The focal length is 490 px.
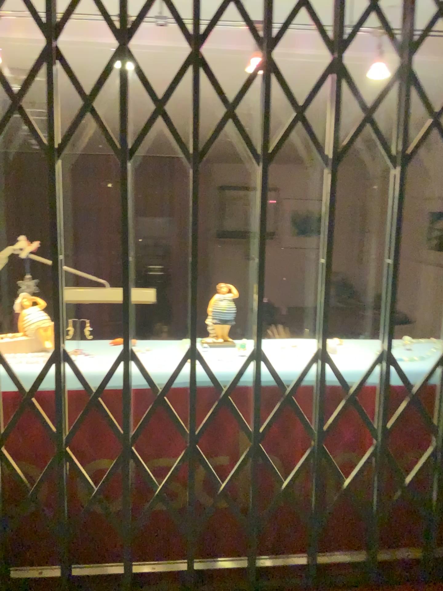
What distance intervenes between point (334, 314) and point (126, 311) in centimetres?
351

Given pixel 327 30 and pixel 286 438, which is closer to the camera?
pixel 286 438

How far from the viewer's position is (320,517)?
1240 mm

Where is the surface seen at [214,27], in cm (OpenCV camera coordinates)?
(-2, -92, 173)

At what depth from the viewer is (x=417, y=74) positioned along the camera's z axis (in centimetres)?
196

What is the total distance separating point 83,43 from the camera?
1.72m

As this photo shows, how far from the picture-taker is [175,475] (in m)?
1.16

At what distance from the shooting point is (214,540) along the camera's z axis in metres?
1.25

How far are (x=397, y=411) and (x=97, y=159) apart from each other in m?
3.43

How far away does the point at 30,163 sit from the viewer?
13.3 ft

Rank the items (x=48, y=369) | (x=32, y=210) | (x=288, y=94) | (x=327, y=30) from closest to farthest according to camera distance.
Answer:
1. (x=288, y=94)
2. (x=48, y=369)
3. (x=327, y=30)
4. (x=32, y=210)

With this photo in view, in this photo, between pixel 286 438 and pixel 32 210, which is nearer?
pixel 286 438

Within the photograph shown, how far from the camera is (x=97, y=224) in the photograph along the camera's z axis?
13.6 feet

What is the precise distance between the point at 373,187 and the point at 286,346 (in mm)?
3703

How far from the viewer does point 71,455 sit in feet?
3.82

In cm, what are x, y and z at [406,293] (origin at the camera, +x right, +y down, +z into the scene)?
(149, 3, 395)

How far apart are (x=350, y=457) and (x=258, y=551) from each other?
34cm

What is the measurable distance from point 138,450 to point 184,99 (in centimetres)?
181

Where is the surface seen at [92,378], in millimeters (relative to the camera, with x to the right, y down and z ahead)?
(-298, 208, 1142)

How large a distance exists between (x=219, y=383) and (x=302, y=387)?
0.23 meters

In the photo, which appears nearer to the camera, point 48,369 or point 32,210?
point 48,369

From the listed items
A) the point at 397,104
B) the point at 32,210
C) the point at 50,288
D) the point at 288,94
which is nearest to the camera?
the point at 50,288

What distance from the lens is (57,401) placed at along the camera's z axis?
115cm
